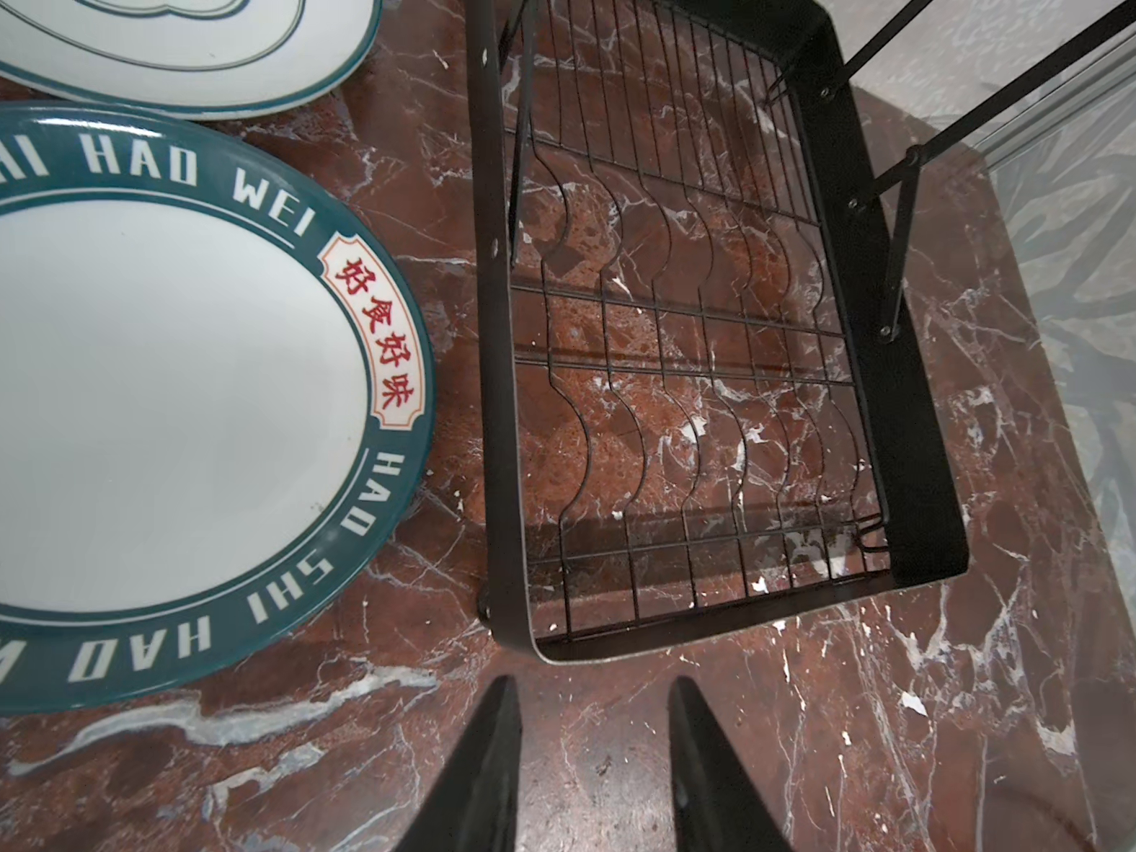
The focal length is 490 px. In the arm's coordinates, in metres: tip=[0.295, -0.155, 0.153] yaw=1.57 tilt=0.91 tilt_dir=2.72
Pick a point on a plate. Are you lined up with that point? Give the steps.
Plate: at (174, 391)
Where the gripper would land if lowered vertically: (452, 651)
Gap right in the image ≈ -0.116 m
Gap up in the image ≈ 0.091 m
Image right, in the arm's axes = (cos(yaw), sin(yaw)) = (cos(1.57), sin(1.57)) = (0.001, 1.000)
Image up, in the arm's axes = (-sin(yaw), cos(yaw)) = (-1.000, 0.001)
Move = gap right × image right + gap up × image up = -0.116 × (0.001, 1.000) + 0.091 × (-1.000, 0.001) = (-0.091, -0.116) m
Target = tip + move = (0.295, -0.155) + (-0.091, -0.116) = (0.204, -0.271) m
Length of the move = √((-0.091)² + (-0.116)²) = 0.147 m
Lined up (within 0.02 m)? 0.147 ≥ 0.02, so no
